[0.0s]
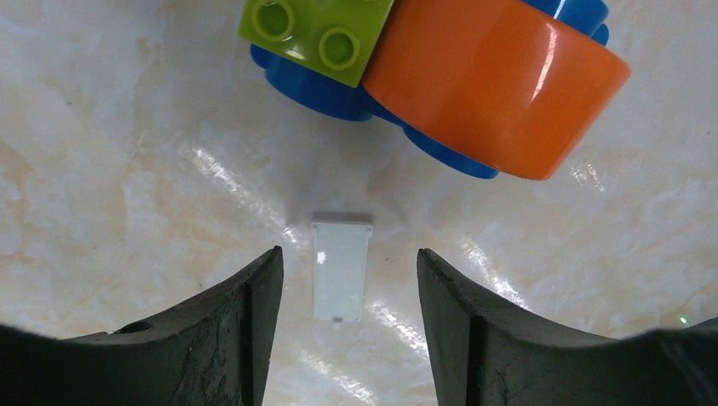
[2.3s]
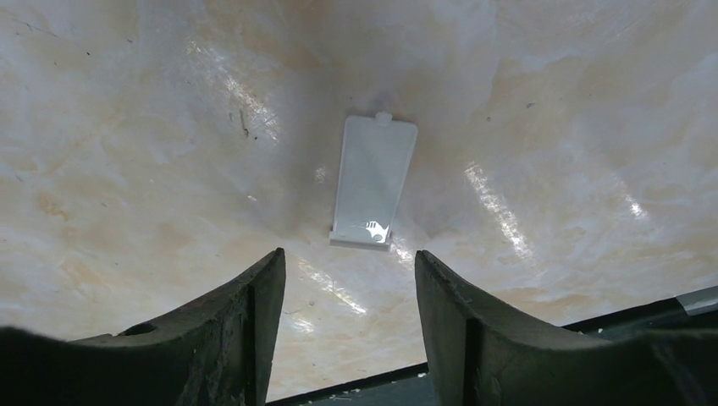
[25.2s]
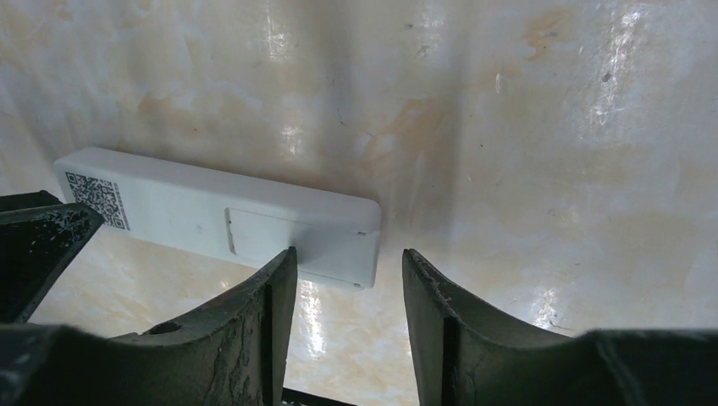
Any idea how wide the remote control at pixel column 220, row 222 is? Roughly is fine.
roughly 38 millimetres
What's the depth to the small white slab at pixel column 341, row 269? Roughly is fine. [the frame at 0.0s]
About 174 millimetres.
